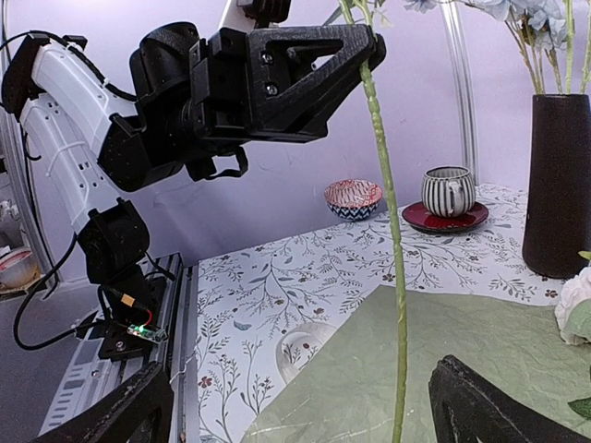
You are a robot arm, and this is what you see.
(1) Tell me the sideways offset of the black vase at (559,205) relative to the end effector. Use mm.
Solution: right by 289
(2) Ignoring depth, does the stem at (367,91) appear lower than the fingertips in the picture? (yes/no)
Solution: No
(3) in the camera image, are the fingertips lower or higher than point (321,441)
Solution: Higher
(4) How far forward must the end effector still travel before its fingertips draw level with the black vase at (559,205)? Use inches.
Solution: 7.1
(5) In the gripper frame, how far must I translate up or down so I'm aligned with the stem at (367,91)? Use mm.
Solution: up by 83
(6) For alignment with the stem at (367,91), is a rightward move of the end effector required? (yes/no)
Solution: Yes
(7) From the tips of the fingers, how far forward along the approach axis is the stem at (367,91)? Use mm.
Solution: 101
